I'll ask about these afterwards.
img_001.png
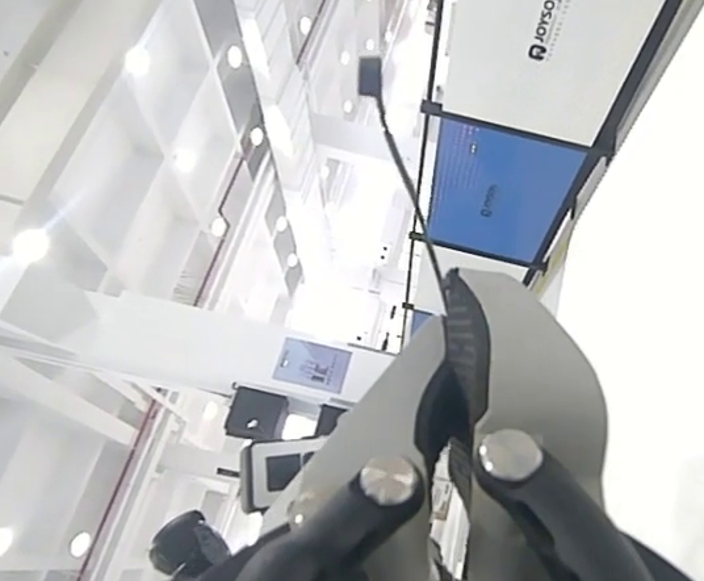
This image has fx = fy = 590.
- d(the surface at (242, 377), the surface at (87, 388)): 1.6 m
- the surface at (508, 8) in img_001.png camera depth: 2.1 m
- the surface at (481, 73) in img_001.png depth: 2.3 m
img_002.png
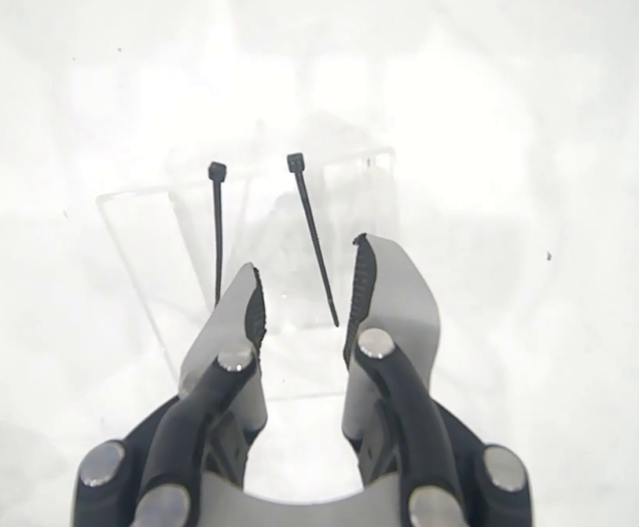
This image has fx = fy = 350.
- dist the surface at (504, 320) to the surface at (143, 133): 0.2 m
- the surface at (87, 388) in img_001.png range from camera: 5.0 m
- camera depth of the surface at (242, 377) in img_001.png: 4.1 m
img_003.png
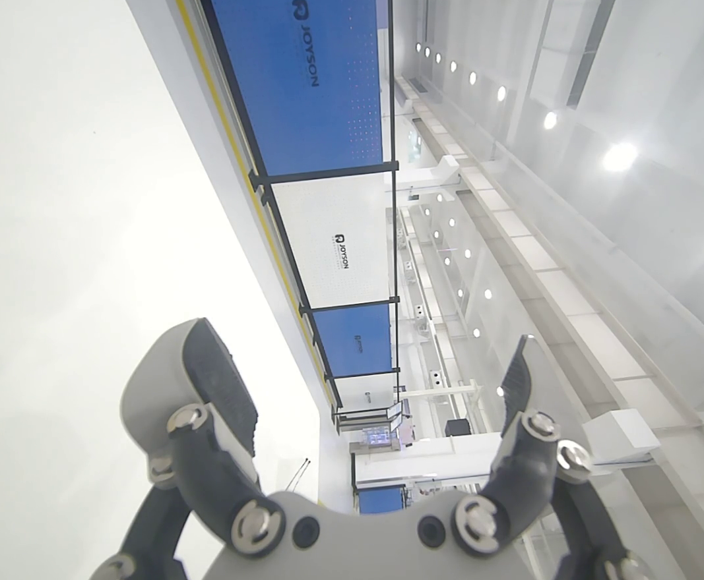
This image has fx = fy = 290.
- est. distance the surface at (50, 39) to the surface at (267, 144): 1.8 m
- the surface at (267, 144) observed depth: 1.8 m
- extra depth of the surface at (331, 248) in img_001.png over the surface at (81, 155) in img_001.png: 1.7 m
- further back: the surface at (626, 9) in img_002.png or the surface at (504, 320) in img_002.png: The surface at (504, 320) in img_002.png
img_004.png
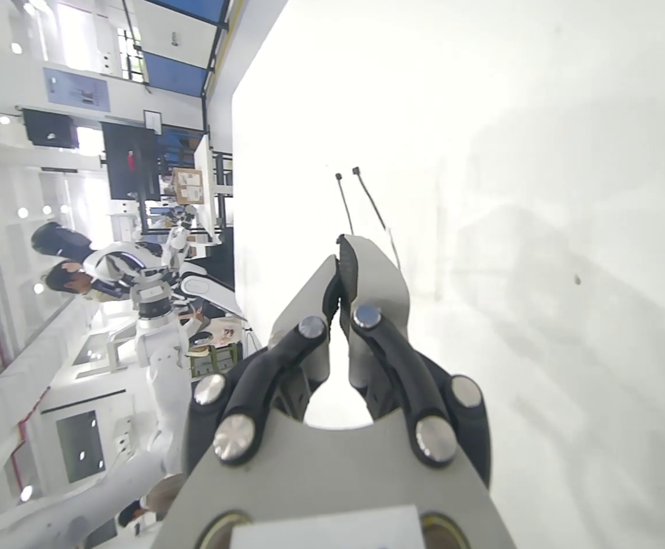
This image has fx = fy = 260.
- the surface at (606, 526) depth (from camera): 0.1 m
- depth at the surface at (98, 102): 3.4 m
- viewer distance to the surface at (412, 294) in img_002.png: 0.1 m
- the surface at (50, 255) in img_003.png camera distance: 0.2 m
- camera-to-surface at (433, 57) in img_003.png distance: 7.6 m
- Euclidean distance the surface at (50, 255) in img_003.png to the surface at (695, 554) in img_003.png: 4.7 m
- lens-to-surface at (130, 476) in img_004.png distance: 0.7 m
